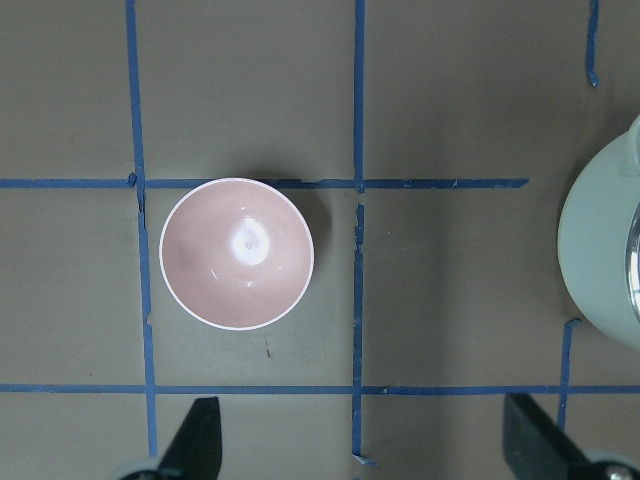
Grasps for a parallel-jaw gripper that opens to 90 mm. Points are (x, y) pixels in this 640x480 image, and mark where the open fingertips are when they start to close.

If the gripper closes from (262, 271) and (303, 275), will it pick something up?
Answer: No

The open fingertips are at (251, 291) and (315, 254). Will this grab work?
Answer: No

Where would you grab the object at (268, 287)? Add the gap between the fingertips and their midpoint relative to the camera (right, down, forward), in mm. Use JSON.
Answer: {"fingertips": [[245, 268], [319, 278]], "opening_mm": 78, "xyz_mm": [-44, 36, 485]}

